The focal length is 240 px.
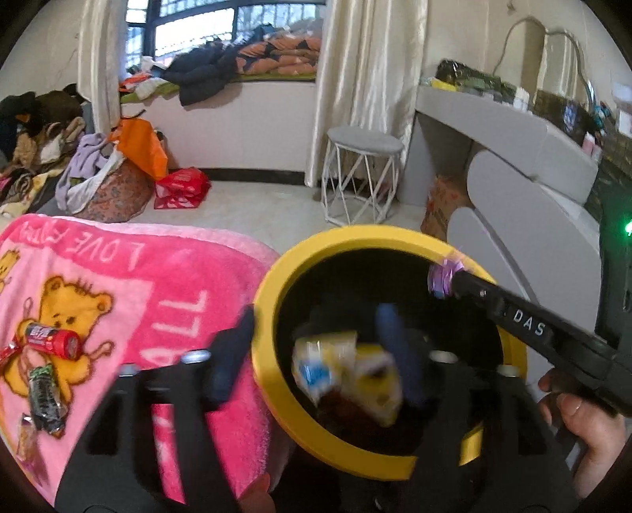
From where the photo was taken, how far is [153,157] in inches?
44.28

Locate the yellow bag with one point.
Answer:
[375, 384]

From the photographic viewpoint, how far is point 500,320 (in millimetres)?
92

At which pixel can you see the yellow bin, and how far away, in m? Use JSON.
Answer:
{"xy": [273, 395], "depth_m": 0.135}

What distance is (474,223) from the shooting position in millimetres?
590

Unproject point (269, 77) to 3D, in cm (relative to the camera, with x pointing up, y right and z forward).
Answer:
(92.0, -24.3, 103.2)

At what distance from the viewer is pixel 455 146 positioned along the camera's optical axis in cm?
113.0

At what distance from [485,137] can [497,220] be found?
0.813 ft

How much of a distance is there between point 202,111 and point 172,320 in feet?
4.65

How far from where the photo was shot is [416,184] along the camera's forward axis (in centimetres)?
133.0

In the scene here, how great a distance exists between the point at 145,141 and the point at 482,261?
1.63 meters

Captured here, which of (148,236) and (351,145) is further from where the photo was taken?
(351,145)

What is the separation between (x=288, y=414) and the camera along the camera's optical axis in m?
0.13

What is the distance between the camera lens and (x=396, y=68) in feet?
2.90

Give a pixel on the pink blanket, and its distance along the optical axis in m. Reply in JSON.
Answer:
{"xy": [138, 284], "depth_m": 0.216}

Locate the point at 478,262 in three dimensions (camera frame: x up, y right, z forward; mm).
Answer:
(-30, 449, 564)

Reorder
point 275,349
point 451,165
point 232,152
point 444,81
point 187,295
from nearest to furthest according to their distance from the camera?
point 275,349 → point 187,295 → point 444,81 → point 451,165 → point 232,152

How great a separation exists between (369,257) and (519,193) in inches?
17.31

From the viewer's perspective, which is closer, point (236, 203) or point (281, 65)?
point (281, 65)

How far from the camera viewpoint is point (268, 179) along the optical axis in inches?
57.55
